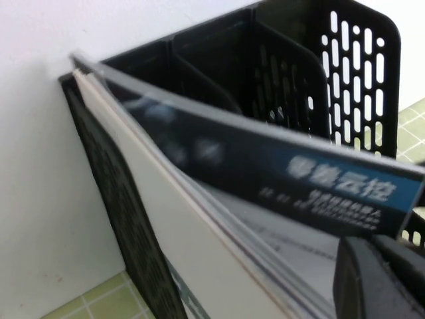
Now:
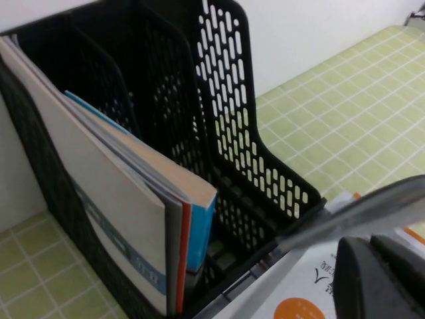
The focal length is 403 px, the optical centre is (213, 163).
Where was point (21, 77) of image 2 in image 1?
[110, 128]
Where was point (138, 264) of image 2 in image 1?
out of view
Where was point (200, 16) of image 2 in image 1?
[323, 35]
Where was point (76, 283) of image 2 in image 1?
out of view
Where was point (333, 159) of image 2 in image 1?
out of view
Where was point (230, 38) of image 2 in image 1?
[368, 62]
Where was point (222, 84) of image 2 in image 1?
[346, 120]
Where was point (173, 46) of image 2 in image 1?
[299, 77]
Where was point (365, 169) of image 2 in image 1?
out of view
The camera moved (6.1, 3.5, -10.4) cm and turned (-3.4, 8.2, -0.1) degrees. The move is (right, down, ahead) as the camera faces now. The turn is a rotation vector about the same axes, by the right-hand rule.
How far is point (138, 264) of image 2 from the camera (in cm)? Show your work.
Match in image 1: out of view, so can't triangulate
Depth by eye ≈ 34.8 cm
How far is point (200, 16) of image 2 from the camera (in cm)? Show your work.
Match in image 1: (323, 35)
Lens distortion: small
With the camera's turn undone = (323, 35) rotated by (3.4, -8.2, 0.1) degrees = (265, 12)
Disparity in x = 265 - 200 = 65 px
Pixels from centre = 265 - 213 = 52 px
Depth = (focal length * move right - pixels from centre * move ahead) / disparity = (403 * 6.1 - 52 * (-10.4)) / 65 = (2458.3 - (-540.8)) / 65 = 2999.1 / 65 = 46.1 cm
